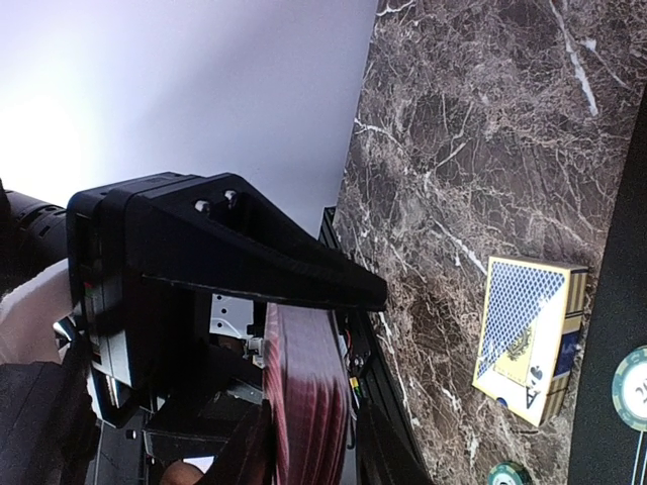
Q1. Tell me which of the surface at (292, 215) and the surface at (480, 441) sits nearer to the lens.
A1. Looks like the surface at (480, 441).

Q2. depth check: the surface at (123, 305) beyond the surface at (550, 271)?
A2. no

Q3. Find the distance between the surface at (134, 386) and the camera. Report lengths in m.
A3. 0.103 m, roughly.

